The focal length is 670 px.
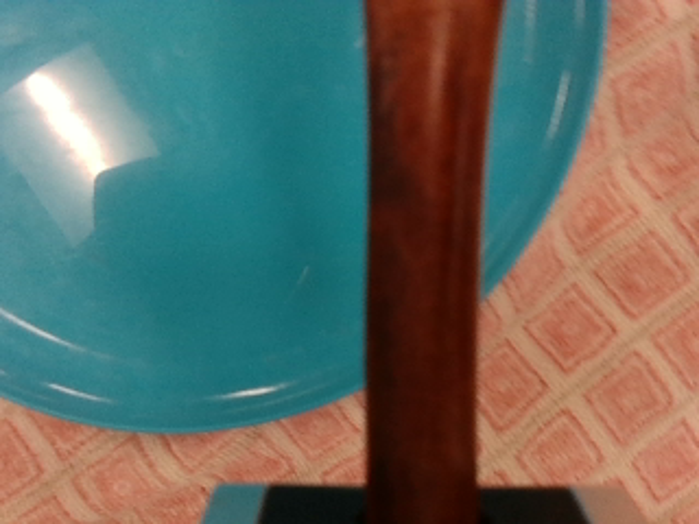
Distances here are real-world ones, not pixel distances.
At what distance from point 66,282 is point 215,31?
65 millimetres

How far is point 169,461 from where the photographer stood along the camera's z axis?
0.530 feet

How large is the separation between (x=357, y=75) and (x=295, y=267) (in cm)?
4.5

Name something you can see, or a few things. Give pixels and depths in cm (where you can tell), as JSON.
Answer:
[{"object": "wooden spoon", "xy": [431, 241]}, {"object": "blue plate", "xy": [197, 208], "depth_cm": 15.1}]

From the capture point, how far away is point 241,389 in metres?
0.16

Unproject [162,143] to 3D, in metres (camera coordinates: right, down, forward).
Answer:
(-0.044, -0.026, 0.148)

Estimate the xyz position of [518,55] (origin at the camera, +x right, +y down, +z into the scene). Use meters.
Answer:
(0.035, -0.045, 0.147)

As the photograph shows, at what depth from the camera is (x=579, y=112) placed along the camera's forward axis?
0.15m

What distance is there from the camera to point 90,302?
152mm

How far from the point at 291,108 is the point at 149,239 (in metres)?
0.04

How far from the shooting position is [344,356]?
6.13 inches

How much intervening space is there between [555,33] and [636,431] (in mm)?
97

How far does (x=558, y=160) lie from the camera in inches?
5.90

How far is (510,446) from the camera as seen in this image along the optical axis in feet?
0.53

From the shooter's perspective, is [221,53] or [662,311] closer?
[221,53]

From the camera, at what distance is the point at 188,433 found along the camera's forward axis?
15.7 centimetres

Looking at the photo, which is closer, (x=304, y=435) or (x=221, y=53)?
(x=221, y=53)
